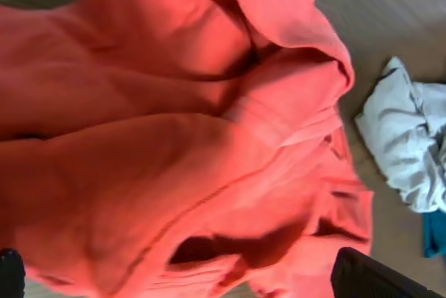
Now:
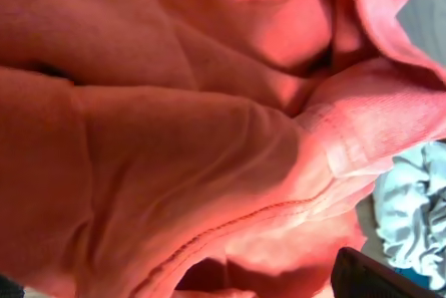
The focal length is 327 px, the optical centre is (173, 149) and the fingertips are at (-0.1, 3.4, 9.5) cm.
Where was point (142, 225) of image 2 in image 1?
[122, 219]
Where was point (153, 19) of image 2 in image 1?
[87, 77]
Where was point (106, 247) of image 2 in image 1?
[99, 239]
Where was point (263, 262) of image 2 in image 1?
[246, 230]
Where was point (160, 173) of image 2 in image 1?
[120, 180]
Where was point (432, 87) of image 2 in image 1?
[320, 60]
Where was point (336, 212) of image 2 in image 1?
[296, 174]
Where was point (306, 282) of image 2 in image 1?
[287, 237]
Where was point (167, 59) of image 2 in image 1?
[106, 102]
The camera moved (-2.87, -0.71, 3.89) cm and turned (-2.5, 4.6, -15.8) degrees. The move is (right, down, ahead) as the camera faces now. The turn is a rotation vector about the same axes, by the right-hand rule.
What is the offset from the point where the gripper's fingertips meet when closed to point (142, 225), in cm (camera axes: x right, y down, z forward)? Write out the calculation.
In image 1: (122, 219)
Lens distortion: small
Without the rotation = (122, 219) rotated by (2.5, -4.6, 15.8) degrees = (80, 185)
Parallax in x = 80 − 142 = -62 px
Pixels from centre = 80 − 173 = -93 px
Depth = (focal length × move right − pixels from centre × move ahead) / parallax = (327 × (-2.87) − (-93) × 3.89) / (-62) = (-938.49 − (-361.77)) / (-62) = -576.72 / (-62) = 9.3 cm
Right of the camera = (x − centre x) × depth / focal length = (142 − 173) × 9.3 / 327 = -0.9 cm
Down from the camera = (y − centre y) × depth / focal length = (225 − 149) × 9.3 / 327 = 2.2 cm
From the fingertips = (right, down, depth) − fingertips = (-0.9, 2.2, 9.3) − (-0.1, 3.4, 9.5) = (-0.8, -1.2, -0.2) cm
Is that point where the fingertips would close? maybe
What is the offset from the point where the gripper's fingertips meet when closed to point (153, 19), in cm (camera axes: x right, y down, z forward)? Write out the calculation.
In image 1: (87, 77)
Lens distortion: small
Without the rotation = (87, 77) rotated by (2.5, -4.6, 15.8) degrees = (83, 35)
Parallax in x = 83 − 153 = -70 px
Pixels from centre = 83 − 173 = -90 px
Depth = (focal length × move right − pixels from centre × move ahead) / parallax = (327 × (-2.87) − (-90) × 3.89) / (-70) = (-938.49 − (-350.1)) / (-70) = -588.39 / (-70) = 8.4 cm
Right of the camera = (x − centre x) × depth / focal length = (153 − 173) × 8.4 / 327 = -0.5 cm
Down from the camera = (y − centre y) × depth / focal length = (19 − 149) × 8.4 / 327 = -3.3 cm
From the fingertips = (right, down, depth) − fingertips = (-0.5, -3.3, 8.4) − (-0.1, 3.4, 9.5) = (-0.4, -6.7, -1.1) cm
Is that point where the fingertips would close? no
